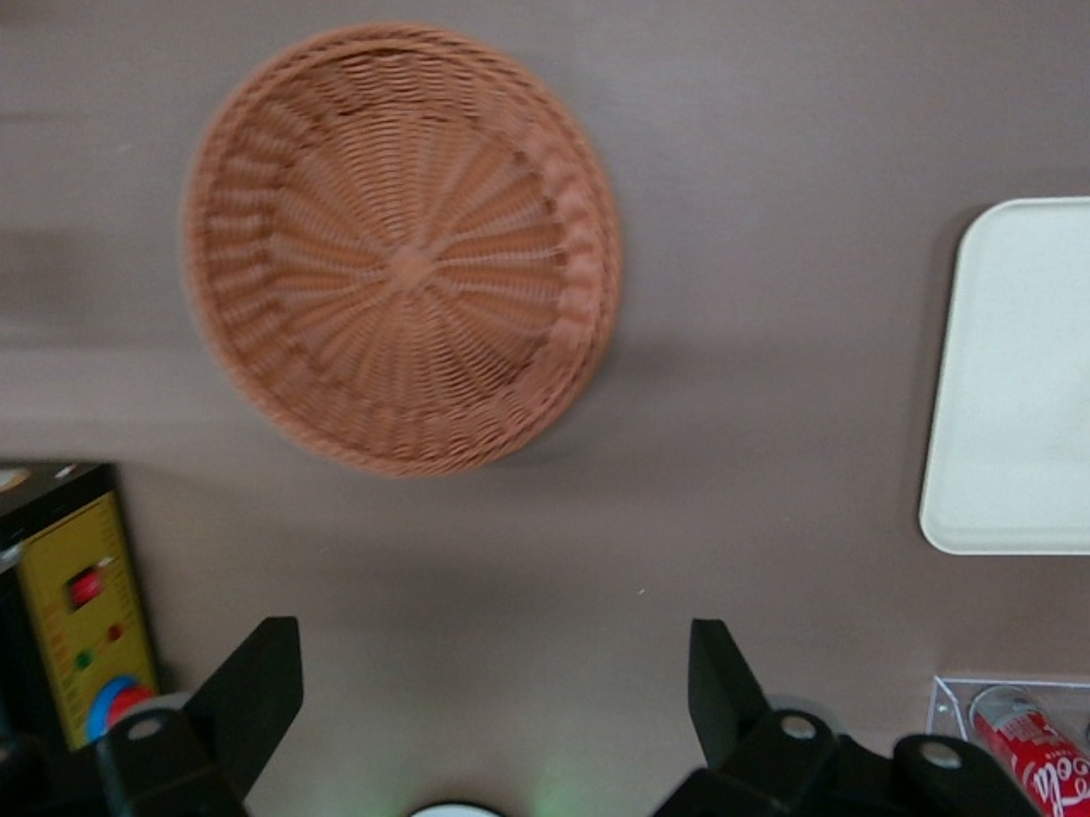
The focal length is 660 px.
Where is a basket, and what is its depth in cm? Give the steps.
Location: (402, 234)
Endpoints: (186, 249), (619, 249)
Span in the image = 619 − 186 = 433 px
True span ≈ 28.9 cm
Depth = focal length × true span / span in the image = 660 × 28.9 / 433 = 44.1 cm
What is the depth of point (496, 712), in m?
0.607
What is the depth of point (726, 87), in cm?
43.9
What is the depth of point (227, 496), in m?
0.560
